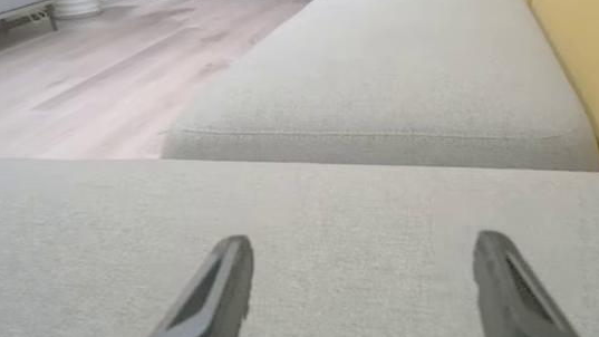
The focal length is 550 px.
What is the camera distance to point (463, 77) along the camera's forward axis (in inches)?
28.39

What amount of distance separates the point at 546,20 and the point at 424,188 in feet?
2.96

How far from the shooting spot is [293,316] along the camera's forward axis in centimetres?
30.0

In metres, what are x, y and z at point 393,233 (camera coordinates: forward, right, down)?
(0.363, 0.063, 0.044)

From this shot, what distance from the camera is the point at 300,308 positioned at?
1.000ft

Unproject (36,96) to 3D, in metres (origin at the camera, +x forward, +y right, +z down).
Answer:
(2.123, -0.955, -0.258)

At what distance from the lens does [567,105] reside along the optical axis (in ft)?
2.21

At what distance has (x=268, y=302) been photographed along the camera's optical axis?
314mm

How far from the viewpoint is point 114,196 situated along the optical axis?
46.9 centimetres

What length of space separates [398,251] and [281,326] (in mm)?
94

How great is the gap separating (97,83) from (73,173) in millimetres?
1781

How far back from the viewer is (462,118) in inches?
25.50

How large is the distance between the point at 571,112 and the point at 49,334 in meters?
0.61

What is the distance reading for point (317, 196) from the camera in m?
0.43

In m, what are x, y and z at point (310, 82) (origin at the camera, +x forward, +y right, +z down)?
(0.760, 0.016, -0.117)

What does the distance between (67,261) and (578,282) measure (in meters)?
0.33

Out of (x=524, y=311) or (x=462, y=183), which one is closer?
(x=524, y=311)

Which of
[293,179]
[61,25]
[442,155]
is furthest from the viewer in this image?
[61,25]

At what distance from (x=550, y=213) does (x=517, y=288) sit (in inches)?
12.45

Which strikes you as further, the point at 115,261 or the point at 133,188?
the point at 133,188

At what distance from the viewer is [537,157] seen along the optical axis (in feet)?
2.01

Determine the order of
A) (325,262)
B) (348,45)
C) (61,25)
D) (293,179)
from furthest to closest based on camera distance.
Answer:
(61,25) → (348,45) → (293,179) → (325,262)
